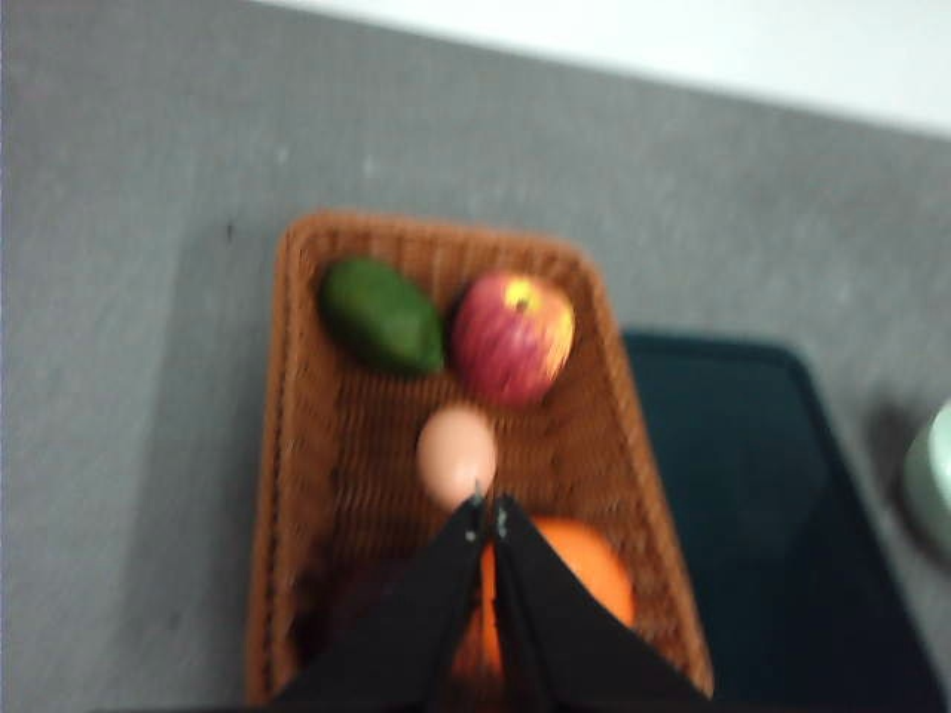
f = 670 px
Operator: What's the depth to the basket?
Robot: 357 mm
Operator: Jaw opening for the red apple?
Robot: 67 mm
Operator: Now find how far the red apple @ [513, 330] is from the orange @ [580, 545].
Robot: 117 mm
Operator: please estimate depth for the red apple
Robot: 365 mm
